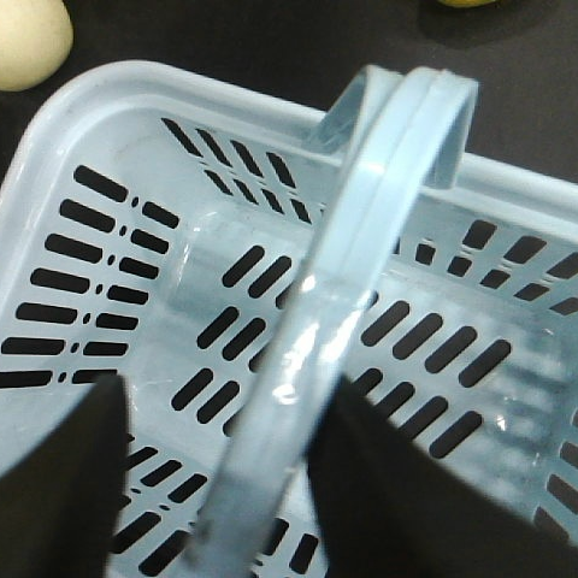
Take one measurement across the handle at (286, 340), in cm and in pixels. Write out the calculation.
Physical size ≈ 9.0 cm
Edges: (209, 489), (428, 69)
Apparent size = √((428 - 209)² + (489 - 69)²) = 474 px
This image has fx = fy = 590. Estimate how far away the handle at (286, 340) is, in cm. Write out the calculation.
Depth = focal length · physical size / apparent size = 590 · 9.0 / 474 = 11.2 cm
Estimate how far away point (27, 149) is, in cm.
24.3
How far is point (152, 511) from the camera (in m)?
0.28
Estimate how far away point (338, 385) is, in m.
0.11
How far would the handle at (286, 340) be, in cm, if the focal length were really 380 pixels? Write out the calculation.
Depth = focal length · physical size / apparent size = 380 · 9.0 / 474 = 7.2 cm
